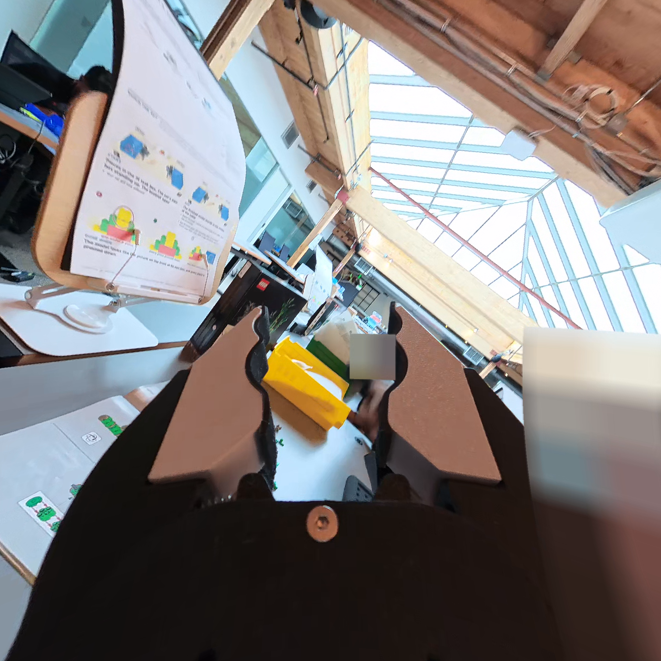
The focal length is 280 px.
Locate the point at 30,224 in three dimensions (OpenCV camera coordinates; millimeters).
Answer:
(-1971, -695, 1820)

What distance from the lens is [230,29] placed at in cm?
245.2

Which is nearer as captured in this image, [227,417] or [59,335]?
[227,417]

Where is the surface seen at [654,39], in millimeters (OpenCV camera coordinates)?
(1999, -1791, 1709)

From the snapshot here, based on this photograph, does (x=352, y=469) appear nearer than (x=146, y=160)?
No

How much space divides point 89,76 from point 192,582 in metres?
2.515

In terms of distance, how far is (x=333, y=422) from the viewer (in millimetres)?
800

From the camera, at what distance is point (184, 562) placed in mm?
46

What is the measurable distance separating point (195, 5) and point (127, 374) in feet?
15.951

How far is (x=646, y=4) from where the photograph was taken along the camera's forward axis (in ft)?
5.321

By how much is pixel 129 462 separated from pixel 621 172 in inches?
122.35

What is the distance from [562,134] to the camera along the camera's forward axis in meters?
2.056

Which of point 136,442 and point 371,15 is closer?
point 136,442

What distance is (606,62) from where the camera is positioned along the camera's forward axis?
6.404 feet

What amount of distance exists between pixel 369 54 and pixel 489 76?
3.243 m

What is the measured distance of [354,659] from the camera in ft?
0.121

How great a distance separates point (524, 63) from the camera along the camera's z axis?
2071 millimetres

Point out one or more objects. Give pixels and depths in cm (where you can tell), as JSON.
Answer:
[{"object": "open booklet", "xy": [46, 475], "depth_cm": 28.2}, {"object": "black Lego box", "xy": [250, 307]}, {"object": "wooden stand", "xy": [67, 186], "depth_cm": 31.3}, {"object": "yellow bin", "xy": [304, 379], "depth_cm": 78.5}]
